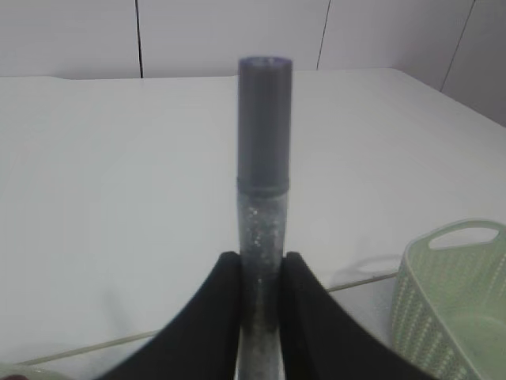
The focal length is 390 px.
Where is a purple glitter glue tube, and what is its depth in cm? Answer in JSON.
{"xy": [265, 199], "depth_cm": 9.8}
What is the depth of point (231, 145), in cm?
57.9
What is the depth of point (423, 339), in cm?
25.8
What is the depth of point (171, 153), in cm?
54.5
